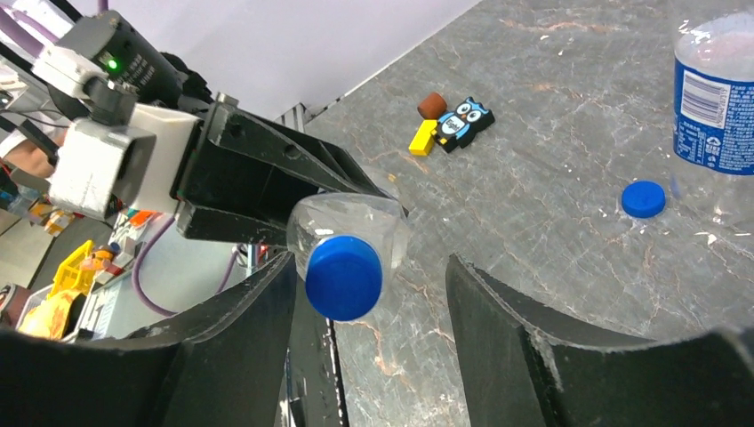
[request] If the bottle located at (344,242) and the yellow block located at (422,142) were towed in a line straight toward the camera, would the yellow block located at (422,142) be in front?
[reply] no
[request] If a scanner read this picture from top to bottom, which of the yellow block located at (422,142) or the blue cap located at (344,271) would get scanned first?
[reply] the yellow block
